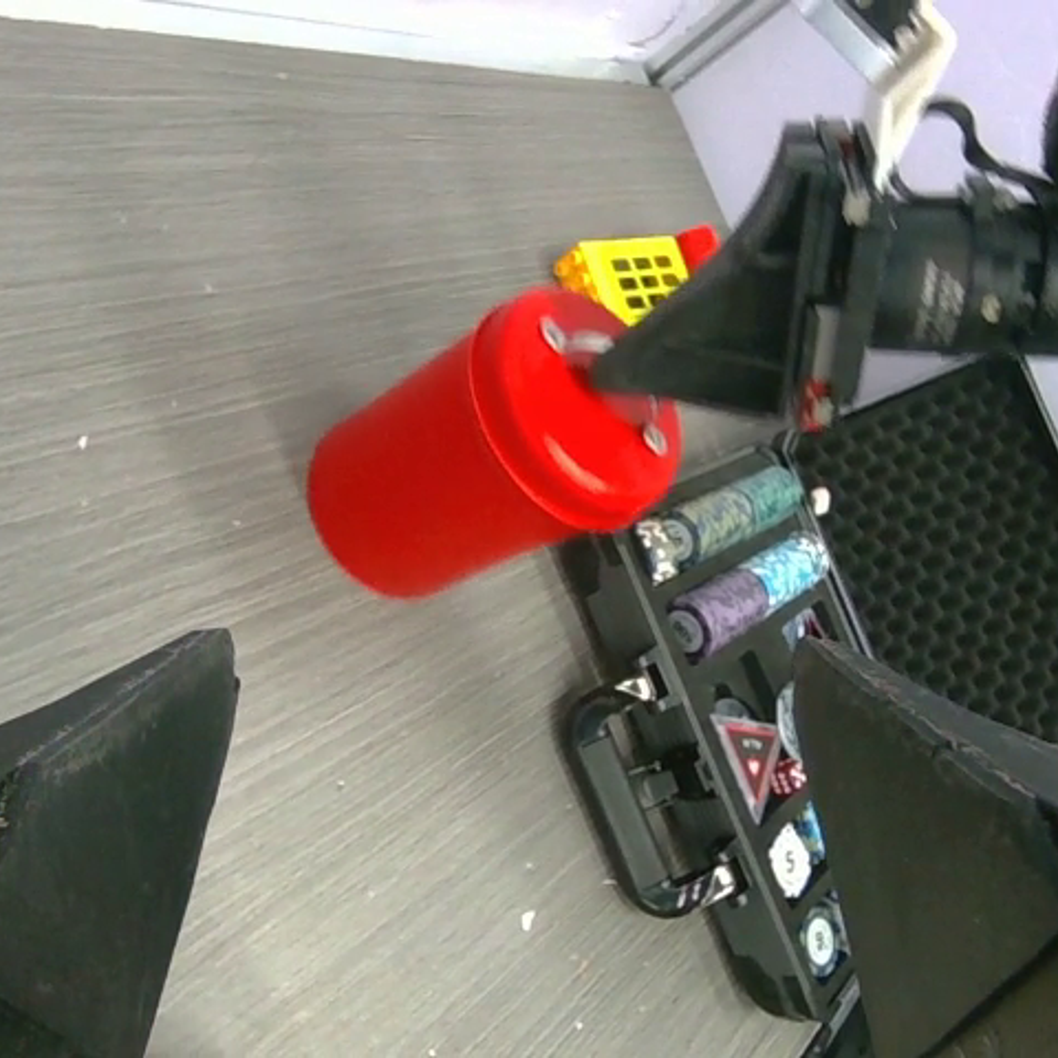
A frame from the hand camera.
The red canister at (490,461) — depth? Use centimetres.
38.6 centimetres
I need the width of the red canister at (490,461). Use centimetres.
9.6 centimetres
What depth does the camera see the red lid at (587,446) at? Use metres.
0.385 metres
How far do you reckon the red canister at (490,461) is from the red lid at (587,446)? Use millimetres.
40 millimetres
